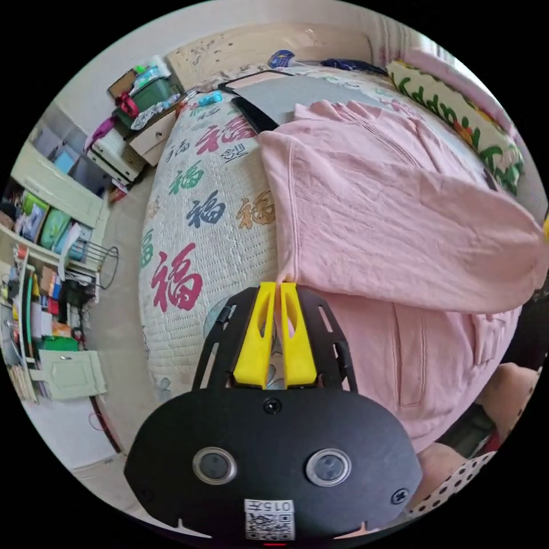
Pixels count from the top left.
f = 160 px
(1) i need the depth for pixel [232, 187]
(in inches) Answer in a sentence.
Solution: Seen from the camera, pixel [232, 187] lies at a depth of 11.0 inches.
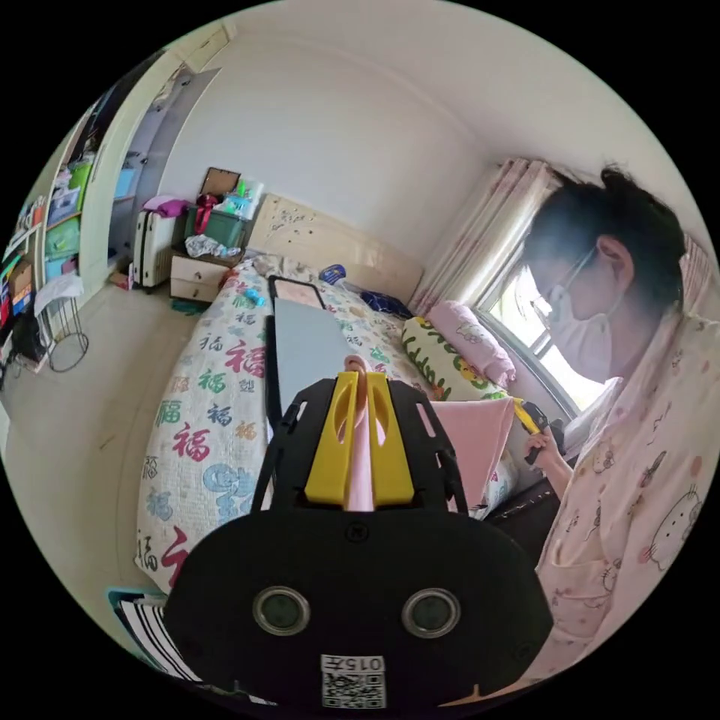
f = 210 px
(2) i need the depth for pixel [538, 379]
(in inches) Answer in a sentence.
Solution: Seen from the camera, pixel [538, 379] lies at a depth of 53.7 inches.
